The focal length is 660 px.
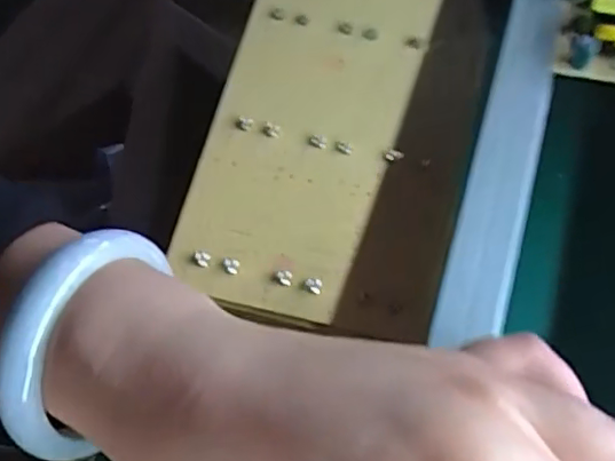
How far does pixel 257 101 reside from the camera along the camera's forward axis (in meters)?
0.309

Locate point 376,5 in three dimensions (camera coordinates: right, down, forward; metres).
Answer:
(0.035, -0.114, 0.334)

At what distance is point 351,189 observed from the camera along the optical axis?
11.64 inches

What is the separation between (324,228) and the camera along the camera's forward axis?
28.5 cm

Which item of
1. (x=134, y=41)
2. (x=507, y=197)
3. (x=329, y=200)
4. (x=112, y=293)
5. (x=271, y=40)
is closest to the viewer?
(x=112, y=293)

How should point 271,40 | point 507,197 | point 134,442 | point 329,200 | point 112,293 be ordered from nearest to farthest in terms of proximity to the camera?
point 134,442
point 112,293
point 507,197
point 329,200
point 271,40

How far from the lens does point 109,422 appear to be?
0.567ft

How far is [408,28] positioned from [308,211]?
11.5 cm

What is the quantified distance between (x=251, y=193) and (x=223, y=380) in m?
0.134

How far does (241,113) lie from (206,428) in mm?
180

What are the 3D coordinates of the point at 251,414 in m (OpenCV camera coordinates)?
(-0.013, 0.044, 0.158)

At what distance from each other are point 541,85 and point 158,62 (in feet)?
3.962

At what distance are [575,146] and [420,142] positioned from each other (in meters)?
0.098

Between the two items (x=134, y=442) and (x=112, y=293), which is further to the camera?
(x=112, y=293)

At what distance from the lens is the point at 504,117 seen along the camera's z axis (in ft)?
0.913

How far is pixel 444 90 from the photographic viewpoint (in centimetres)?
31.6

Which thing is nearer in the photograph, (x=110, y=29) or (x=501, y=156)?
(x=501, y=156)

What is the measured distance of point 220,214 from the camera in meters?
0.283

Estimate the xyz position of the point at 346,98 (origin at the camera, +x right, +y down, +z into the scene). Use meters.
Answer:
(0.019, -0.064, 0.321)

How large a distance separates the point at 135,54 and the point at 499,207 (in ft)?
4.235

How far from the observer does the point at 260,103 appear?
309 mm

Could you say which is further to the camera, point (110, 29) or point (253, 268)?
point (110, 29)

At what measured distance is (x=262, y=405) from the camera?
0.159m
